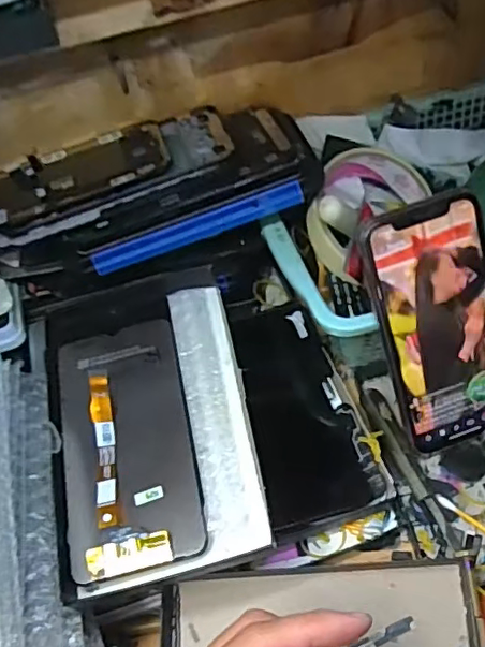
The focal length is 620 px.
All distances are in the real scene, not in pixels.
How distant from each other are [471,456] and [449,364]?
65 mm

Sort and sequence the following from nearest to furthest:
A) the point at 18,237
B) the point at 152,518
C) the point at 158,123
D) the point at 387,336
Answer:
the point at 152,518, the point at 387,336, the point at 18,237, the point at 158,123

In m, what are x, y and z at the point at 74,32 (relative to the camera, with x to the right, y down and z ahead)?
(-0.077, -0.131, 0.362)

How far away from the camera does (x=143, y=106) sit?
472 mm

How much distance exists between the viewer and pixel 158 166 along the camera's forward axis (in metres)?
0.425

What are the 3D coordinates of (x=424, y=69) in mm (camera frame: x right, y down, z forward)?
(135, -172, 494)

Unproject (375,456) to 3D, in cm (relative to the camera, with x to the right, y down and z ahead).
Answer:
(8.3, 8.4, 37.1)

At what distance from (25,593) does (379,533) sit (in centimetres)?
19.9

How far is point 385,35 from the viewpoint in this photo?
0.474m

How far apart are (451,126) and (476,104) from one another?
0.078 feet

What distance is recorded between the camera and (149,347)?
38.3 cm

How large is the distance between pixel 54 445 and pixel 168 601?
107 millimetres

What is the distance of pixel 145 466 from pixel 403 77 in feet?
1.123

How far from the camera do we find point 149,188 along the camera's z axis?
1.382 feet

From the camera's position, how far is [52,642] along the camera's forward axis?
27.8 centimetres

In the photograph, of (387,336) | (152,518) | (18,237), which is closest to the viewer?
(152,518)

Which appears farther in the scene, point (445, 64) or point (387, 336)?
point (445, 64)

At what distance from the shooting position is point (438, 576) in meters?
0.313

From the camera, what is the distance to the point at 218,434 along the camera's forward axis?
34.0 cm

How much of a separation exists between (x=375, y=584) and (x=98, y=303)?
243mm

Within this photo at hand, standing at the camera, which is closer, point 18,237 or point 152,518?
point 152,518

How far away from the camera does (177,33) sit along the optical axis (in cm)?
44.5
